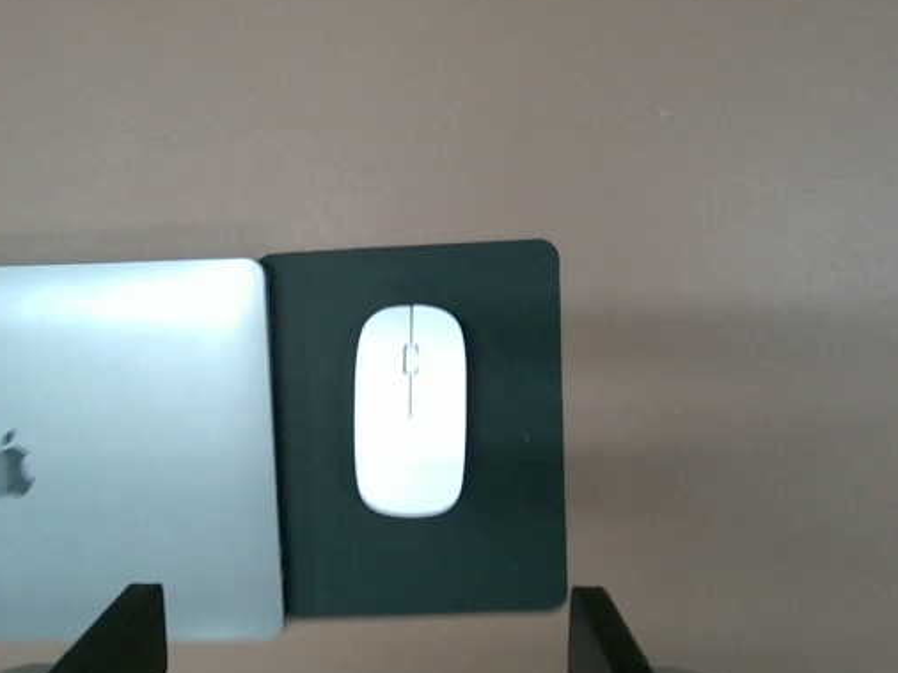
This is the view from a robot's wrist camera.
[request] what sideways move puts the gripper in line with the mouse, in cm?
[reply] right by 1.0 centimetres
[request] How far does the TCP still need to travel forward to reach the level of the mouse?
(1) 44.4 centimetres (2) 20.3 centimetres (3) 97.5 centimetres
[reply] 2
